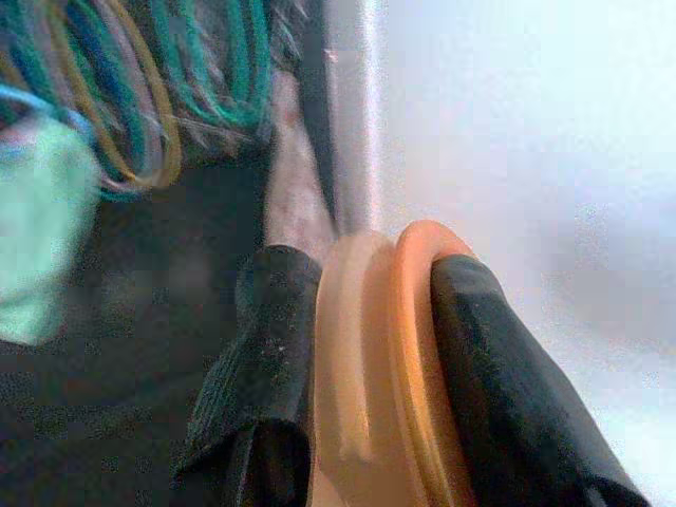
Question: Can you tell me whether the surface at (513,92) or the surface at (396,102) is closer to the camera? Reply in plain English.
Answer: The surface at (513,92).

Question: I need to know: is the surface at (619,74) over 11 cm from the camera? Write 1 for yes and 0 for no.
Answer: 1

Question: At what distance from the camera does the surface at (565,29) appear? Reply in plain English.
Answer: Maybe 20.2 cm.

